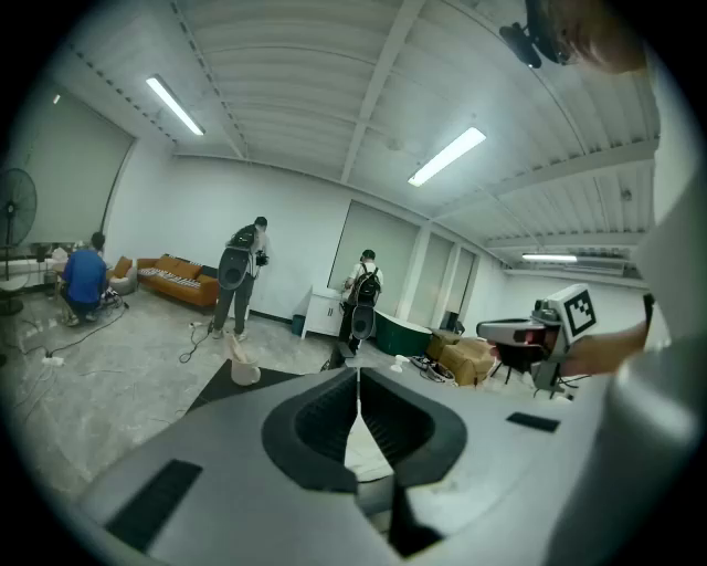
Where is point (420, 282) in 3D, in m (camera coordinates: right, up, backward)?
(1.442, 0.017, -3.558)

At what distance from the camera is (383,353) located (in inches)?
111.90

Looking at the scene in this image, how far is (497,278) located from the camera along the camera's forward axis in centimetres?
384.9

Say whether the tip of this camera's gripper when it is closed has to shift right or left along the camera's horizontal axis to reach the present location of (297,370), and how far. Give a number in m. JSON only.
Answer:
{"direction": "left", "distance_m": 0.652}

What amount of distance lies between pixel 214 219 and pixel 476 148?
13.282 ft

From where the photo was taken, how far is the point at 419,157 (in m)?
1.790

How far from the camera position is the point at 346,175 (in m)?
2.417

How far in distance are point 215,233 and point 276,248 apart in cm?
121.1

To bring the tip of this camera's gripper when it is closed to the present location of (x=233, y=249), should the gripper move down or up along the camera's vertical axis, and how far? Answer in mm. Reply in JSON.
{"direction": "up", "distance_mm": 414}

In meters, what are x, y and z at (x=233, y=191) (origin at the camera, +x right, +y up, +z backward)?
(-2.213, 1.666, -2.408)

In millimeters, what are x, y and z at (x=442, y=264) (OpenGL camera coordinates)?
(2041, 434, -3636)

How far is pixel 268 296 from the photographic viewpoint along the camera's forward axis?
2796 millimetres

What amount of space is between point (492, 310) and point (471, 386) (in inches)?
114.52

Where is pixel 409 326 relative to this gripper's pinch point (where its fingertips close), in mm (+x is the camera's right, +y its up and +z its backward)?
(967, -734, -2773)

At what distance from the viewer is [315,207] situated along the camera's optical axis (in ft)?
9.200

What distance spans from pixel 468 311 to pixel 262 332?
449.8cm

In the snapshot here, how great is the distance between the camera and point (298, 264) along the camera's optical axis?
2864 mm

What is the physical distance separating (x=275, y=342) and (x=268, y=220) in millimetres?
2038

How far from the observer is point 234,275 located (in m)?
1.553

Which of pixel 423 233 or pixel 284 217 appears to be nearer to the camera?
pixel 284 217

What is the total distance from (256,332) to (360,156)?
3.018m

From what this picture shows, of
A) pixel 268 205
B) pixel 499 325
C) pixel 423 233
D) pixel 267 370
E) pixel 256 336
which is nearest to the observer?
pixel 499 325

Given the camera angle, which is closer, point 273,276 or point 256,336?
point 256,336

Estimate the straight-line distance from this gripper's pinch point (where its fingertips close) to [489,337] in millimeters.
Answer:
249

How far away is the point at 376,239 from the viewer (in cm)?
321.8

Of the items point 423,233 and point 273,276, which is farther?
point 423,233

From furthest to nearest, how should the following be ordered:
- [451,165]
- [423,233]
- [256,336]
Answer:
[423,233] → [256,336] → [451,165]
